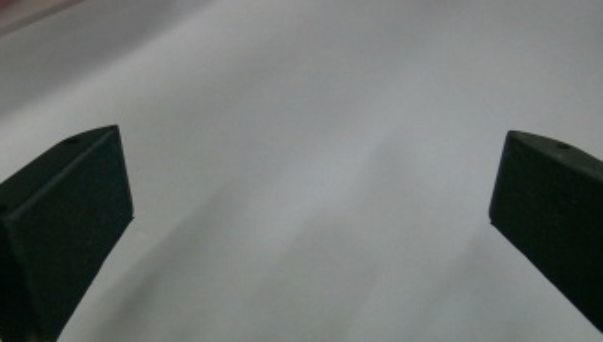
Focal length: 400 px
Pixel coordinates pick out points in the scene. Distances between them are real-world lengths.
- How far is pixel 298,313 located from pixel 225,133?
- around 6.5 cm
- Say the depth of pixel 21,227.
- around 6.0 cm
- how far between pixel 35,41 and pixel 510,2
- around 21.0 cm
- what depth is pixel 298,313 at
- around 11.5 cm
- Tell me the distance between the camera and pixel 35,41.
- around 14.9 cm
- Is it pixel 87,85 or pixel 510,2 that's closer to the camera?
- pixel 87,85
- Estimate, in the real 3D scene, the distance from pixel 21,227 to pixel 87,85.
- around 9.9 cm
- Looking at this photo, what's the depth of pixel 326,78?
- around 15.7 cm
